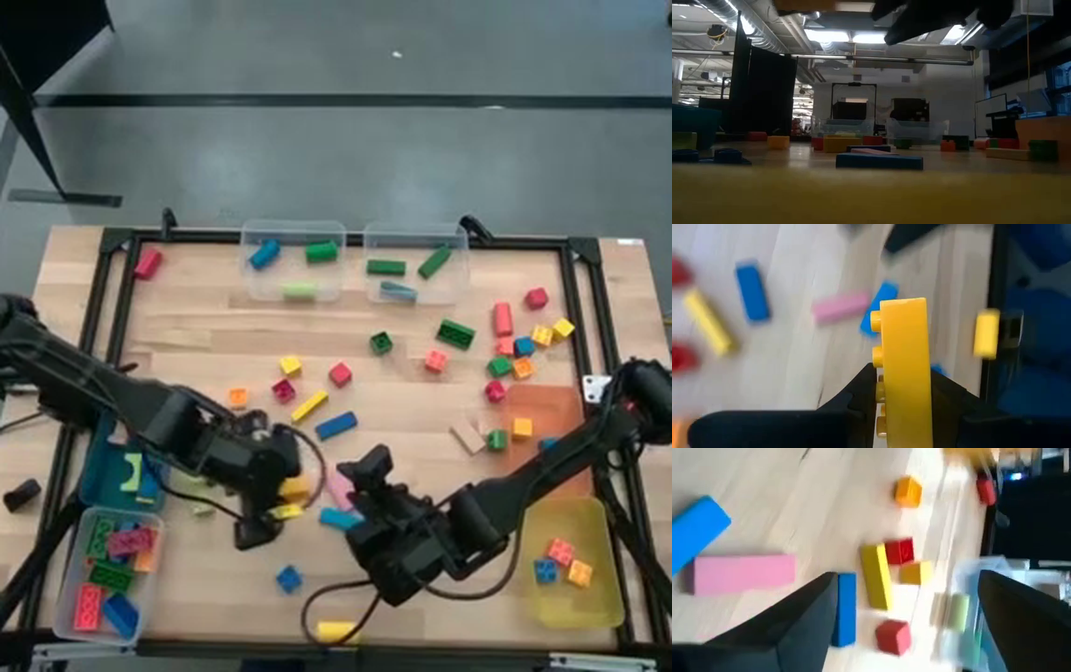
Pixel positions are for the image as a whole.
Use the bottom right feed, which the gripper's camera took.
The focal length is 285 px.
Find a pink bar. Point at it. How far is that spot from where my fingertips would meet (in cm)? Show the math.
Where the fingertips would meet: pixel (905, 587), depth ≈ 10.9 cm
Pink bar: pixel (744, 572), depth ≈ 20.0 cm
Ahead = object depth − fingertip depth = 20.0 − 10.9 = 9.1 cm
Right of the fingertips ≈ -10.5 cm
Down from the fingertips ≈ 0.6 cm
Total distance = √(ahead² + right² + down²) = √(9.1² + (-10.5)² + 0.6²) = 13.9 cm
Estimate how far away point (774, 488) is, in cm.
23.7
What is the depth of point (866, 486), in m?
0.333
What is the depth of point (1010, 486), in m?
0.732
